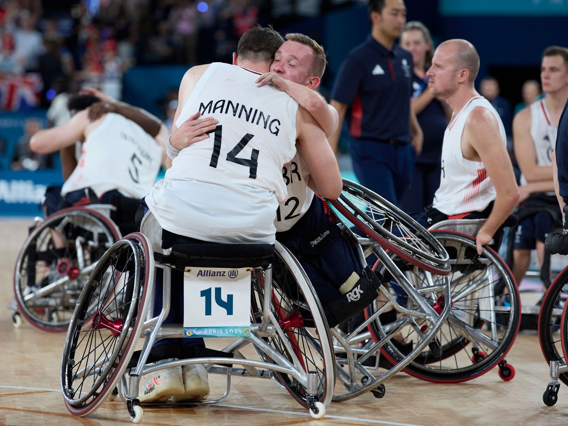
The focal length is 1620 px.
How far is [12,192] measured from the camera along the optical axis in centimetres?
2557

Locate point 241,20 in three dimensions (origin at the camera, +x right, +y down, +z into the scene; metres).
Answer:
(-0.78, -3.53, 29.74)

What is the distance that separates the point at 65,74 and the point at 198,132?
21.8 m

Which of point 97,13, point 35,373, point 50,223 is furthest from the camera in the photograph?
point 97,13

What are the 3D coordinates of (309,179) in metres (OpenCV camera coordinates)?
(0.10, -0.14, 6.73)

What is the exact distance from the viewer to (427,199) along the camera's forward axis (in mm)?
12023

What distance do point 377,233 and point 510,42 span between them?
2229cm

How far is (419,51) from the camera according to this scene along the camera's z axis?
42.7 feet

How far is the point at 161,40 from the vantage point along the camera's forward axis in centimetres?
2950

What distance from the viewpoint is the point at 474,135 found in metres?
7.97

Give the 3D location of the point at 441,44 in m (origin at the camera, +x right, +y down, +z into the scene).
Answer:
(0.86, -0.92, 8.86)

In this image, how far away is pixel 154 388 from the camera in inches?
254

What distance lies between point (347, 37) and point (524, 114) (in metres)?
17.5

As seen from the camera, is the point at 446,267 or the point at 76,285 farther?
the point at 76,285

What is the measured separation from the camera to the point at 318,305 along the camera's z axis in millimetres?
5931

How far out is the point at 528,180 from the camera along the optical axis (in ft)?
34.0

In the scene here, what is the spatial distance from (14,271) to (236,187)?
13.2ft

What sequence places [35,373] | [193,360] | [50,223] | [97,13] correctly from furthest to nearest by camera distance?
[97,13], [50,223], [35,373], [193,360]

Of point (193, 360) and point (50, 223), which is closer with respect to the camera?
point (193, 360)

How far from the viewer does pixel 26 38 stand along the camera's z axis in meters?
28.5

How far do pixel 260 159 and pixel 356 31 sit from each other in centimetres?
2173

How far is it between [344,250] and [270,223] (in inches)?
26.3

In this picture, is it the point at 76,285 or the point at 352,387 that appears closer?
the point at 352,387
